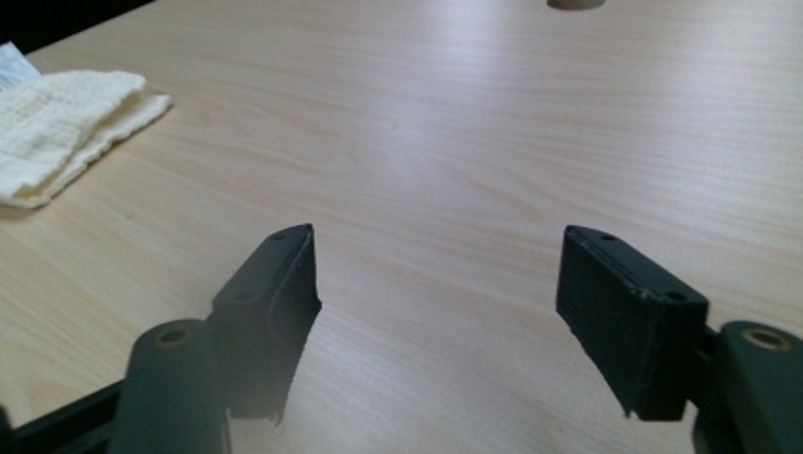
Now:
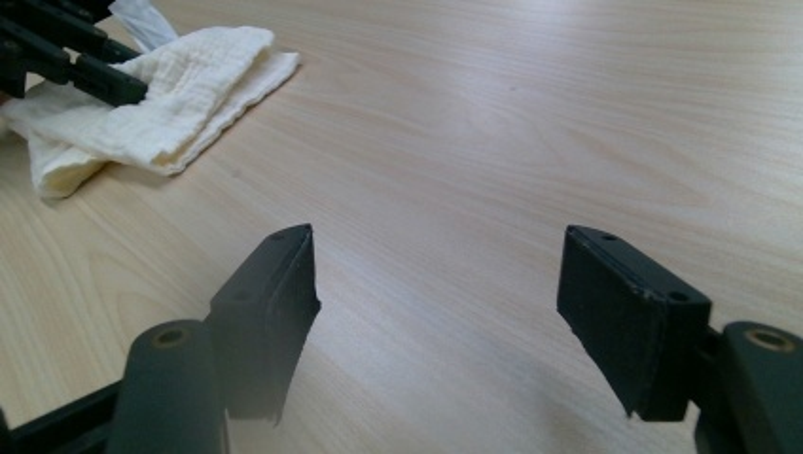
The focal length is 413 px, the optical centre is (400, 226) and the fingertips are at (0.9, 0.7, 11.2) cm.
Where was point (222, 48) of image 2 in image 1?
[90, 90]
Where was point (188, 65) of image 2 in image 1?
[49, 102]
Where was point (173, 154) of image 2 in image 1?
[37, 187]
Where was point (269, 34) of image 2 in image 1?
[141, 79]
